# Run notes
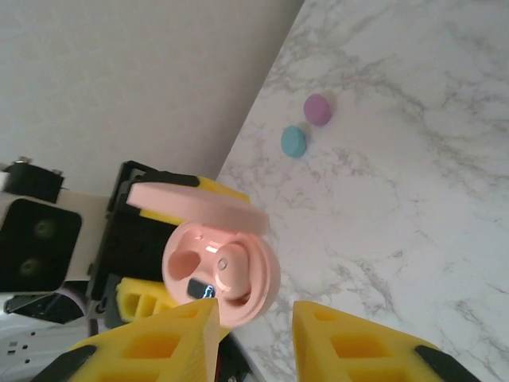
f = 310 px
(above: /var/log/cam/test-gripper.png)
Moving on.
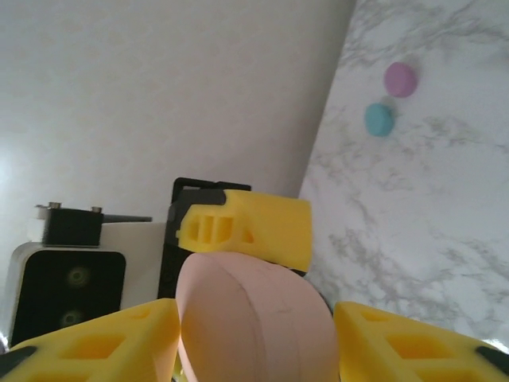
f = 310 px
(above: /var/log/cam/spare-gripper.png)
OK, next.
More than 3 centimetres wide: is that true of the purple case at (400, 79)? yes
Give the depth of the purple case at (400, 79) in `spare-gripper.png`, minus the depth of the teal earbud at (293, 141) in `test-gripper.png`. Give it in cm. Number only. -7.4
